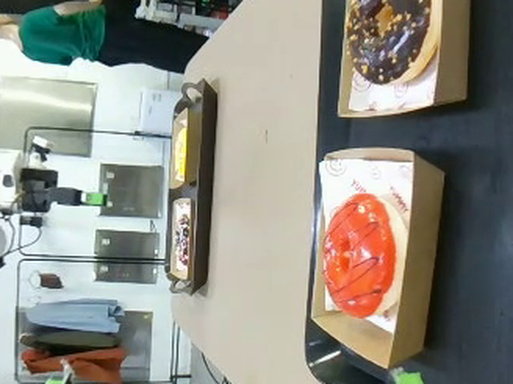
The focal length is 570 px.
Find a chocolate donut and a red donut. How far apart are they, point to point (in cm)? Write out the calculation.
Chocolate donut: pixel (393, 17), depth: about 36.4 cm
Red donut: pixel (362, 253), depth: about 39.7 cm
Gap in the image plane: about 16.5 cm
Depth gap = 39.7 - 36.4 = 3.3 cm
Distance = sqrt(gap in the image plane^2 + depth gap^2) = sqrt(16.5^2 + 3.3^2) = 16.8 cm
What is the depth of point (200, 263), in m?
0.97
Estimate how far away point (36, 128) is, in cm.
436.3
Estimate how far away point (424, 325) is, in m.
0.36
